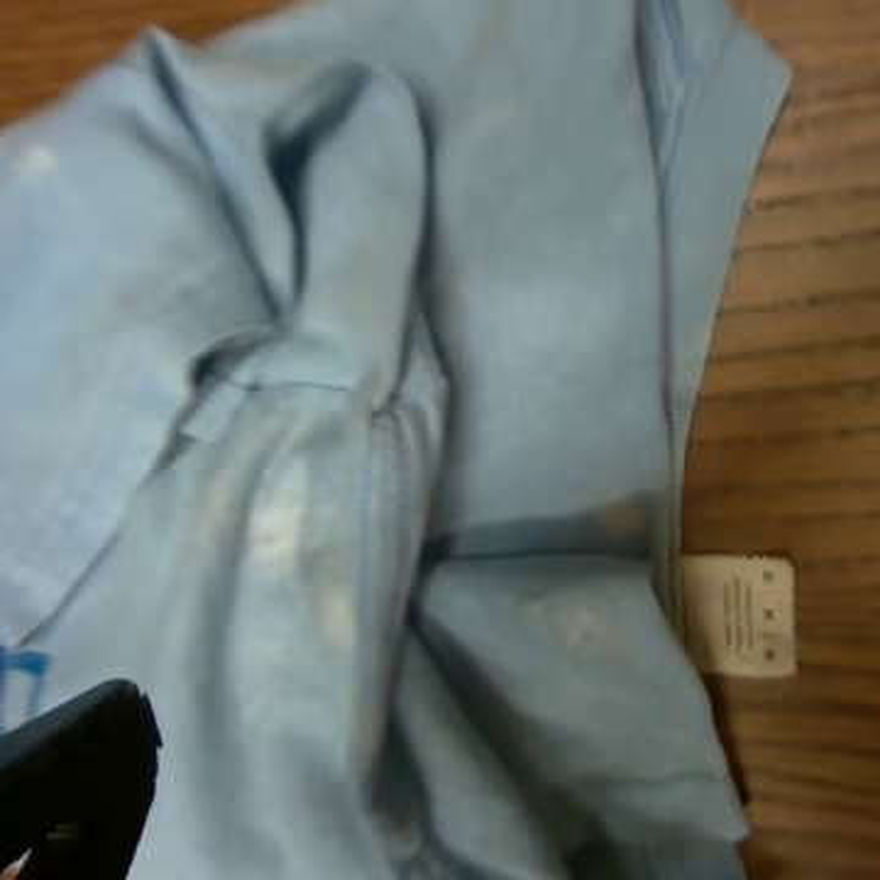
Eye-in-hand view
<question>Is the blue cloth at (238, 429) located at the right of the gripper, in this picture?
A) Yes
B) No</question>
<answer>B</answer>
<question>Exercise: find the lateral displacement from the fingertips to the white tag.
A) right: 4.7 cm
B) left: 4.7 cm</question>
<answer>A</answer>
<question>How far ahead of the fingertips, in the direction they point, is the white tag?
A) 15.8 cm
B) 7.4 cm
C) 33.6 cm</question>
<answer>B</answer>
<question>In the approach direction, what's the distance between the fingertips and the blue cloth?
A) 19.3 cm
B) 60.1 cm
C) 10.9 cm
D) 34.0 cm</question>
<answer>C</answer>
